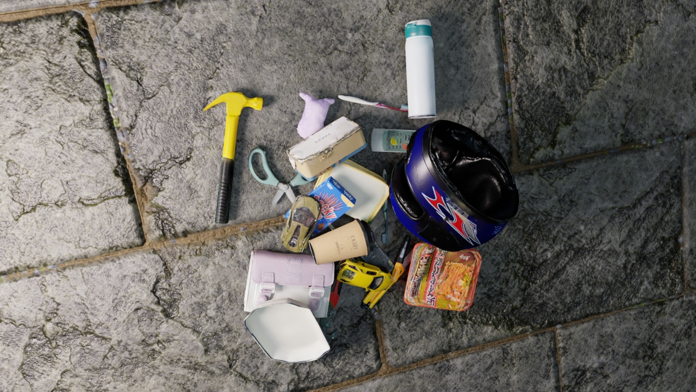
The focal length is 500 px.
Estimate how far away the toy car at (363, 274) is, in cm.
121.8
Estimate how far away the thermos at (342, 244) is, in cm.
115.7
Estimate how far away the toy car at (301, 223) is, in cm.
115.5
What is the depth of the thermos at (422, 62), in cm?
116.7
